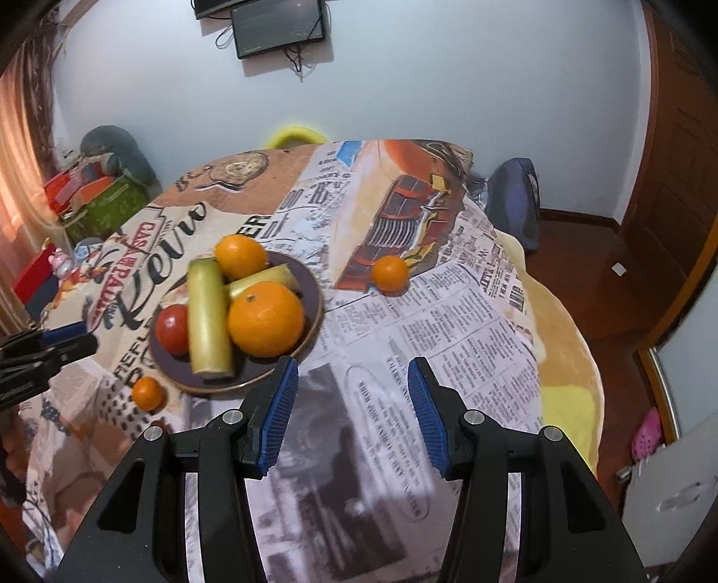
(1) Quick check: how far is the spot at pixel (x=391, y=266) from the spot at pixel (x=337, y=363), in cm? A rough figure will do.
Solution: 11 cm
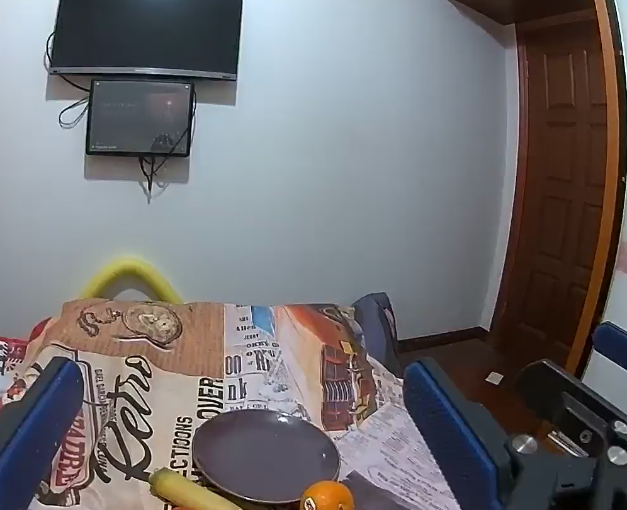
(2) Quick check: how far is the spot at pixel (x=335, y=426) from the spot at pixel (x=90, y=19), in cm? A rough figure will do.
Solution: 150 cm
